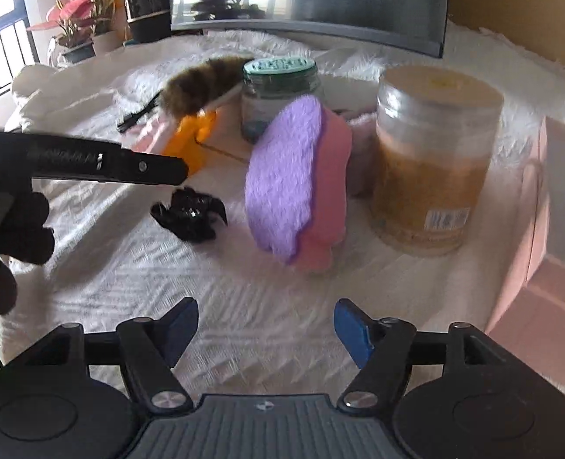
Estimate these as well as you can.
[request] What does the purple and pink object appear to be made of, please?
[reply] Sponge or foam
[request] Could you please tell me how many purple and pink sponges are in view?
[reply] There is one purple and pink sponge in view.
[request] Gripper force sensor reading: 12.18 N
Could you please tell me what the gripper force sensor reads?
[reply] The gripper force sensor reads 12.18 N.
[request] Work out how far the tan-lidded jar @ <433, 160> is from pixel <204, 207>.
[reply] 14.7 cm.
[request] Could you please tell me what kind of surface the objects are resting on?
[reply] A soft, whitish fabric cover
